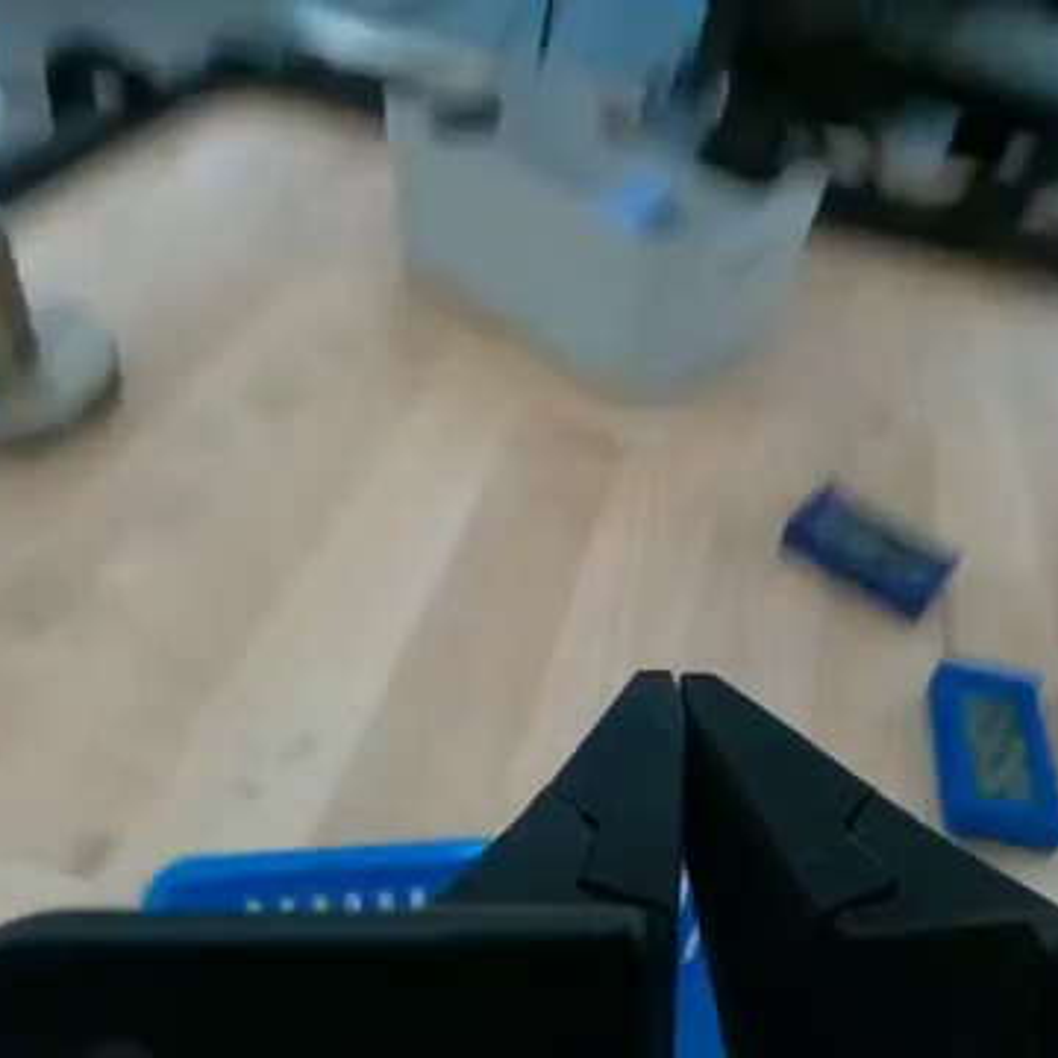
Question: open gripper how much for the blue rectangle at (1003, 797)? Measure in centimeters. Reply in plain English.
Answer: The width of the blue rectangle at (1003, 797) is 3.7 centimeters.

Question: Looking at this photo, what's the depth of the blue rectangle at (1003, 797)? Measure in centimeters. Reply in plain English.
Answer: From the viewpoint of this photo, the blue rectangle at (1003, 797) is 29.5 centimeters away.

